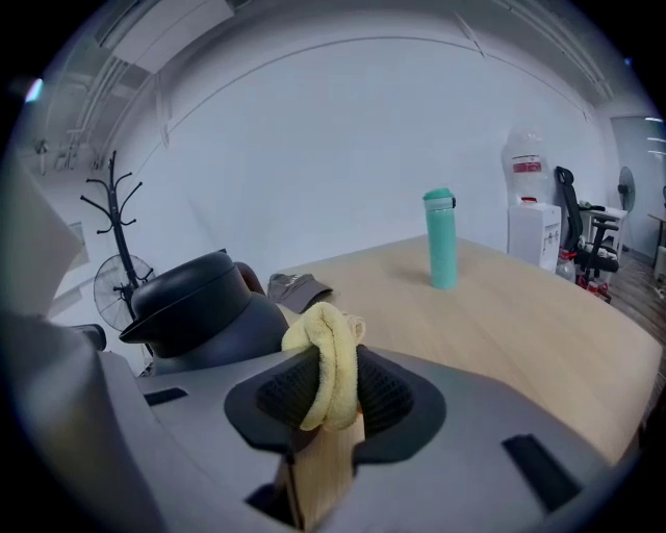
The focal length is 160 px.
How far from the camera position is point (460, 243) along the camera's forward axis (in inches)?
22.78

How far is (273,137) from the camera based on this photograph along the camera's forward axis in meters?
0.741

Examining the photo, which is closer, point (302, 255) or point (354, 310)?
point (354, 310)

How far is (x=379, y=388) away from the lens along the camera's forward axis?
71 millimetres

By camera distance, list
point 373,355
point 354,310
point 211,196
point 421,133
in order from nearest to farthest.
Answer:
point 373,355 → point 354,310 → point 421,133 → point 211,196

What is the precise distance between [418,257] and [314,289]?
15.98 inches

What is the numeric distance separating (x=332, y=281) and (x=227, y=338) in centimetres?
50.5

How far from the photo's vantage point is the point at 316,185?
82.4 cm

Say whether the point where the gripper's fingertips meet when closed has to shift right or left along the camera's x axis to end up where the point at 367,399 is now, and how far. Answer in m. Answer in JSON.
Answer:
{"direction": "right", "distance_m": 0.026}

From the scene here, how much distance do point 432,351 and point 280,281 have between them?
1.521 feet

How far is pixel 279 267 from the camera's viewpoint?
39.79 inches

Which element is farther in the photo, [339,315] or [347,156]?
[347,156]

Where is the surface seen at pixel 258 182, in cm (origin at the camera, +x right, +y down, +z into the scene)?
(-47.4, -51.6, 83.5)

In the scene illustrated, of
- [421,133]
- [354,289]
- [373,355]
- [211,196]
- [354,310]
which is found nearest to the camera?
[373,355]

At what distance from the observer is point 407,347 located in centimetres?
23.1

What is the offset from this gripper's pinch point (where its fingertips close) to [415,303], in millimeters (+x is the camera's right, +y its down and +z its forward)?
(183, 27, 221)

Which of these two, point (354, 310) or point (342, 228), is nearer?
point (354, 310)

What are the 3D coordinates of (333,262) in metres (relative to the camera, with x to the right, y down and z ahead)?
(-0.017, -0.026, 0.823)

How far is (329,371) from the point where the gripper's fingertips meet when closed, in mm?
20

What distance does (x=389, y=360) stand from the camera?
0.079 meters

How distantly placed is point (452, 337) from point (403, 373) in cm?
22.5

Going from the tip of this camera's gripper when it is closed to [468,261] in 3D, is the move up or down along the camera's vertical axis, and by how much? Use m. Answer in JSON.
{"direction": "up", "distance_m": 0.072}

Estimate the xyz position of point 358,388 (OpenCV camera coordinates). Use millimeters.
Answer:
(14, 80, 90)

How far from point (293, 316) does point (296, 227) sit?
2.060 ft

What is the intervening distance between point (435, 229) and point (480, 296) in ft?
0.581

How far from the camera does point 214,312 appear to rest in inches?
3.42

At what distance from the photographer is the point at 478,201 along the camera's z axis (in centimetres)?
74.9
